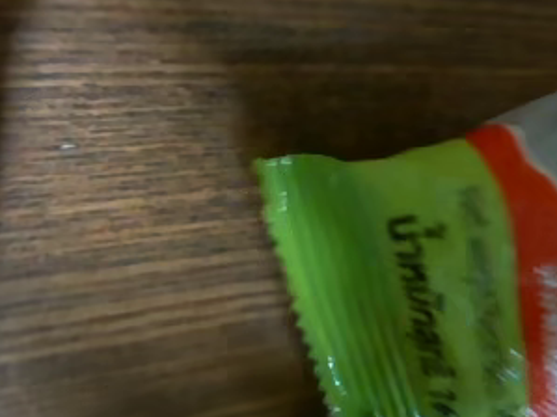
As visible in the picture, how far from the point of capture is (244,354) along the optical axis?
8.6cm

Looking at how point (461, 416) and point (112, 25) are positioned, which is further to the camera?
point (461, 416)

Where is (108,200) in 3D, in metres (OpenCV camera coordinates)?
(-0.019, -0.001, 0.071)

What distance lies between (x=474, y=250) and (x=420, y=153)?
15 millimetres

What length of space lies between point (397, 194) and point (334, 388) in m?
0.03

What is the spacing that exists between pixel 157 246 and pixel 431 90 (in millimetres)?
40

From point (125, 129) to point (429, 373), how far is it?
0.172 feet

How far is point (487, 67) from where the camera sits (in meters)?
0.08

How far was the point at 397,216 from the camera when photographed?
7.7cm

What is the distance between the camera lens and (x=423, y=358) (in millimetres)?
84

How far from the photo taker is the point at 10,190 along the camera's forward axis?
0.220 ft

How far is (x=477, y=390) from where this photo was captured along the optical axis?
0.280ft

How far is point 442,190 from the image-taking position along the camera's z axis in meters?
0.08

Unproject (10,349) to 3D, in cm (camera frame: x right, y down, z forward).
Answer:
(-3.1, 1.7, 7.4)

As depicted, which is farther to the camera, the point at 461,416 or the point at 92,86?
the point at 461,416

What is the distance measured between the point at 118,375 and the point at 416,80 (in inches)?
2.13

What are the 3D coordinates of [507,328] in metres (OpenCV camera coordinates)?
(0.032, 0.017, 0.082)

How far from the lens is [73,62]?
2.52 inches

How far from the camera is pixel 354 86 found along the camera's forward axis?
7.5cm
